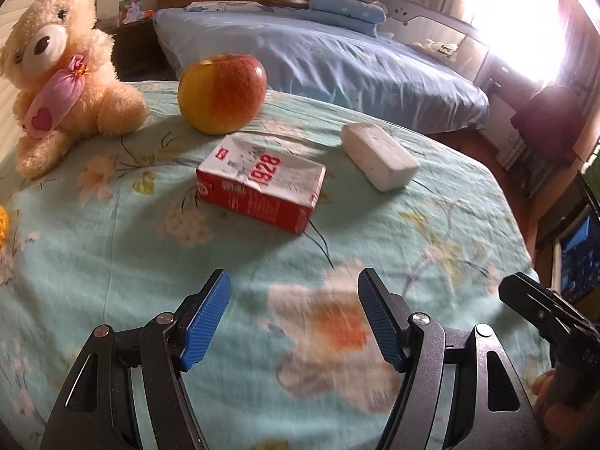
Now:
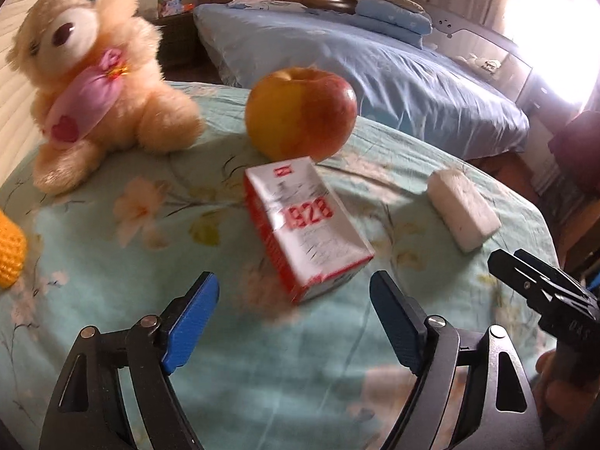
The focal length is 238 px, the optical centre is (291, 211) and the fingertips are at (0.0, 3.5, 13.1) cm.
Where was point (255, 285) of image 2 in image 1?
[177, 217]
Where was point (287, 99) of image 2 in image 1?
[202, 78]
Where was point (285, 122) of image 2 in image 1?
[202, 98]
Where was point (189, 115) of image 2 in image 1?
[135, 101]
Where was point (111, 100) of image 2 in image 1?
[77, 94]
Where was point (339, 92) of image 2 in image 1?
[244, 67]
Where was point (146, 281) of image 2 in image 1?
[98, 225]
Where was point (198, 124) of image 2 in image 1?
[143, 109]
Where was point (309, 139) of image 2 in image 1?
[221, 107]
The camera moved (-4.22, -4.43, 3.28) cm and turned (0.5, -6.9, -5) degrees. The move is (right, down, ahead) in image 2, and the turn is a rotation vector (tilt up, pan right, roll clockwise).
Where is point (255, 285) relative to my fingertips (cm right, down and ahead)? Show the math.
Match in image 1: (177, 217)
Lens distortion: small
Without the rotation = (177, 217) rotated by (-0.5, 6.9, 5) degrees = (210, 210)
Parallax in y = 210 - 285 = -75 px
Pixels from centre = 210 - 211 = -1 px
Depth = (focal length * move down - pixels from centre * move ahead) / parallax = (238 * (-4.43) - (-1) * 3.28) / (-75) = (-1054.34 - (-3.28)) / (-75) = -1051.06 / (-75) = 14.0 cm
Right of the camera ≈ -2.2 cm
Down from the camera ≈ 4.6 cm
From the fingertips = (right, down, depth) - fingertips = (-2.2, 4.6, 14.0) - (0.0, 3.5, 13.1) = (-2.2, 1.1, 0.9) cm
Would the fingertips close on that exact spot? maybe
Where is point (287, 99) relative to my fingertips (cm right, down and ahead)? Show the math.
Match in image 1: (202, 78)
Lens distortion: too large to triangulate
Estimated depth ≈ 15.1 cm
Right of the camera ≈ -0.3 cm
Down from the camera ≈ -7.7 cm
From the fingertips = (right, down, depth) - fingertips = (-0.3, -7.7, 15.1) - (0.0, 3.5, 13.1) = (-0.3, -11.2, 2.0) cm
Would the fingertips close on that exact spot? no
